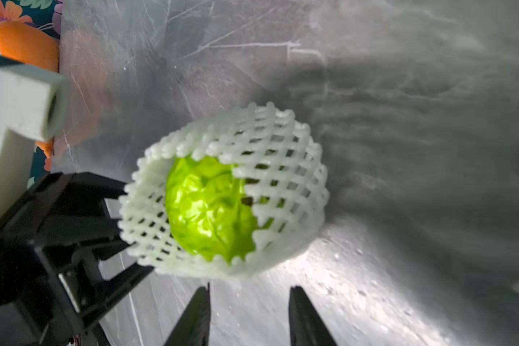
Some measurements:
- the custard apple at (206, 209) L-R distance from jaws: left by 1.5 centimetres
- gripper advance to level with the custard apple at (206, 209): 2.0 centimetres
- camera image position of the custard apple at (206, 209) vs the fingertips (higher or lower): higher
